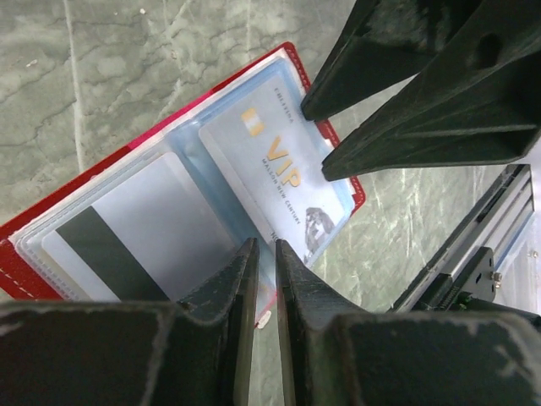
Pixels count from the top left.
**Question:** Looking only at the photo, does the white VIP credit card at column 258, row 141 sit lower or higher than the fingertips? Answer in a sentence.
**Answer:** In the photo, the white VIP credit card at column 258, row 141 appears higher than the fingertips.

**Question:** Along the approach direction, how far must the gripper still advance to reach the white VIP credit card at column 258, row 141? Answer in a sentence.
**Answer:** In the gripper's forward direction, the gap from the tips to the white VIP credit card at column 258, row 141 measures 0.037 meters.

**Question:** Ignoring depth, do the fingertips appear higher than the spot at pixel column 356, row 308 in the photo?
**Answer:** Yes.

